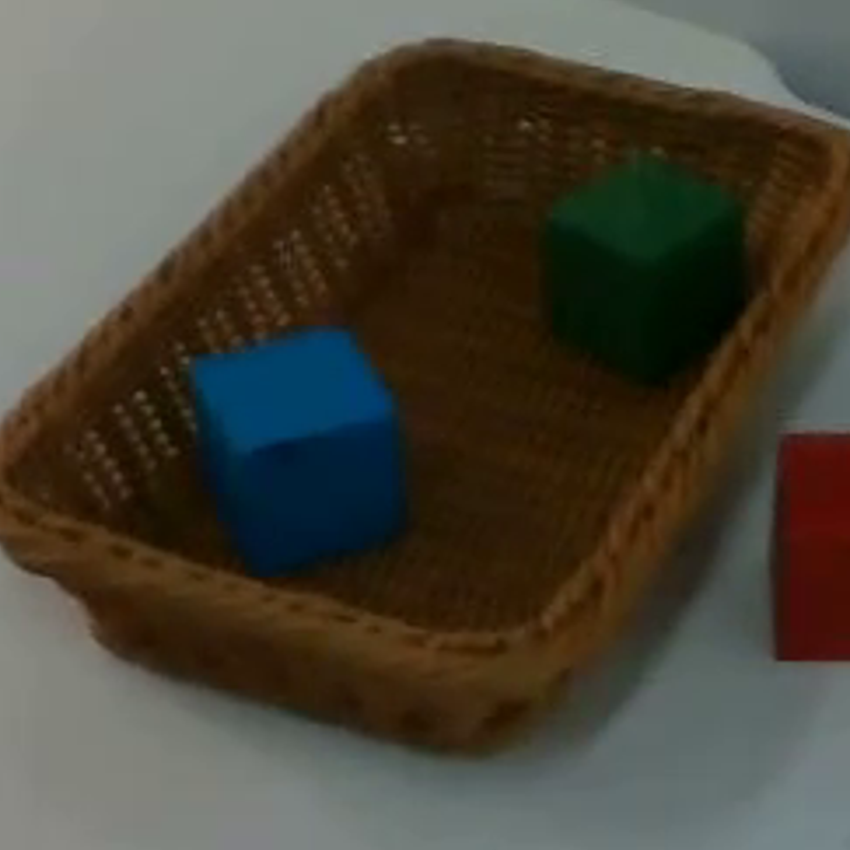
Input: Find the true width of the blue cube seen at [299, 452].
Output: 0.062 m
Input: Can you tell how far the basket seen at [557, 477] is from the camera?
Output: 0.678 m
Input: dist the blue cube seen at [299, 452] to the basket seen at [557, 477]?
Output: 0.097 m
